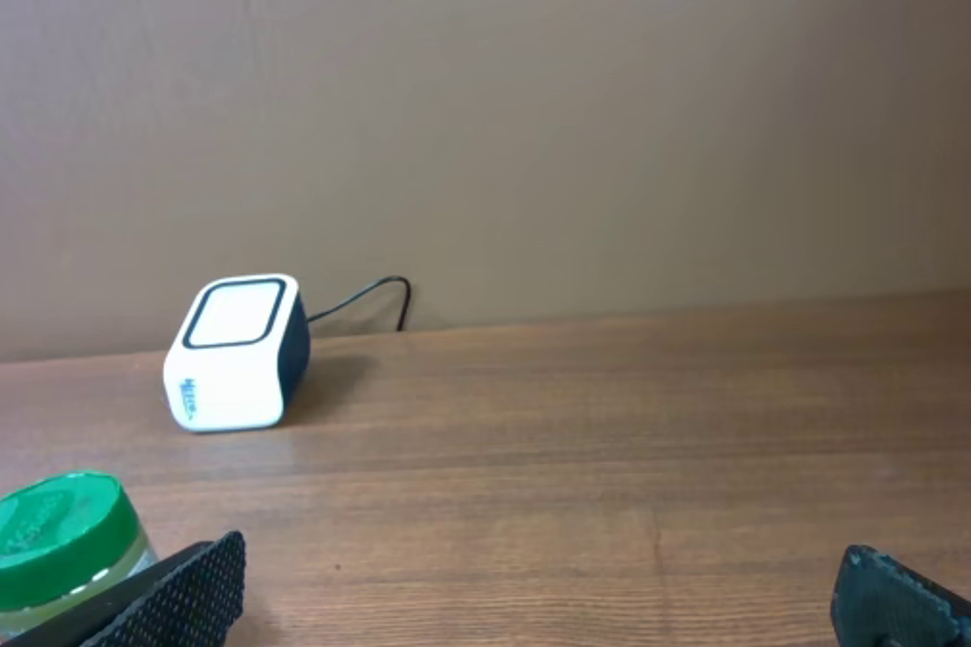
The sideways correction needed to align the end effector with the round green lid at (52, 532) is 0.21 m to the left.
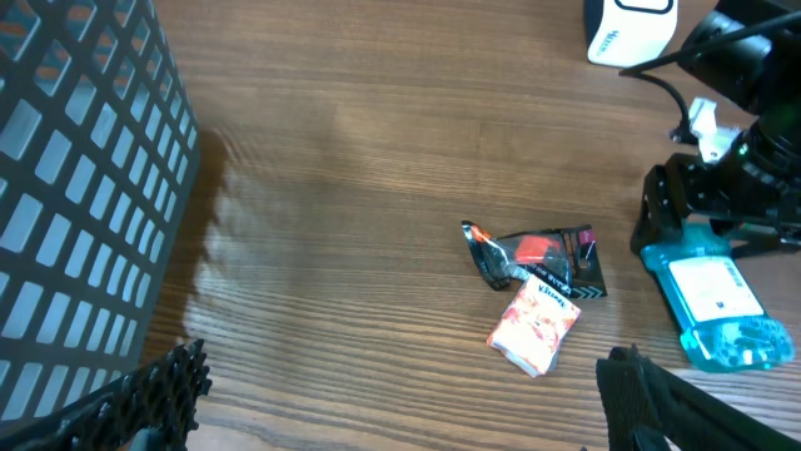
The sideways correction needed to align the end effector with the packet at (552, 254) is 0.14 m to the right.
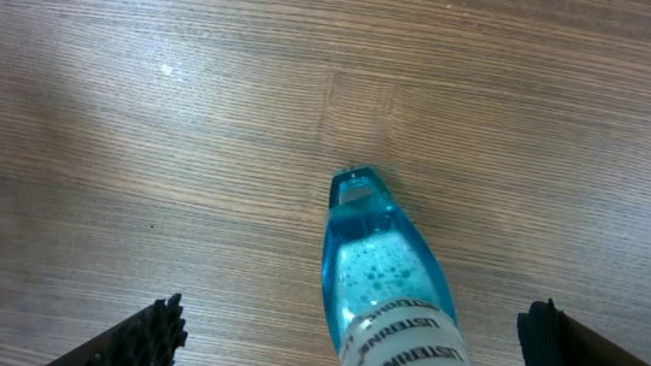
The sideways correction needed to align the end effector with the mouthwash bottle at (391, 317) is 0.01 m to the right.
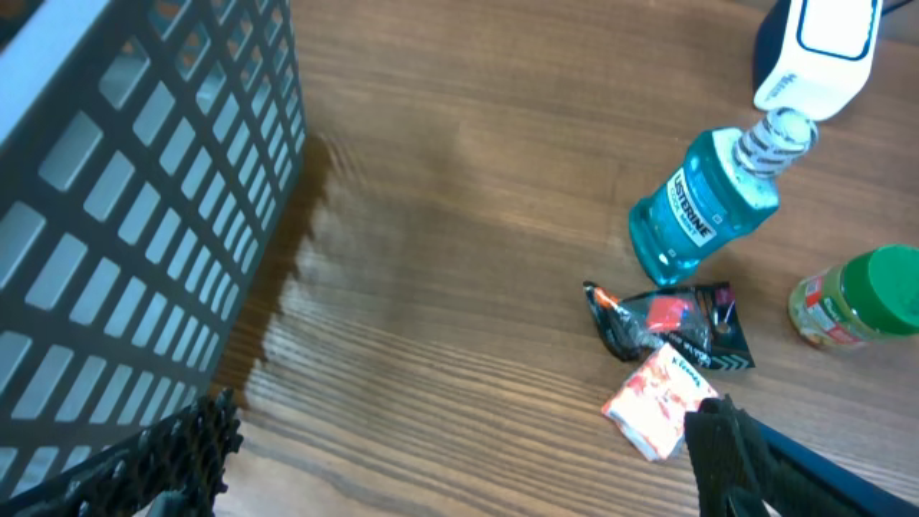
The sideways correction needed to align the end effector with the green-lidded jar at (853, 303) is 0.30 m to the right.
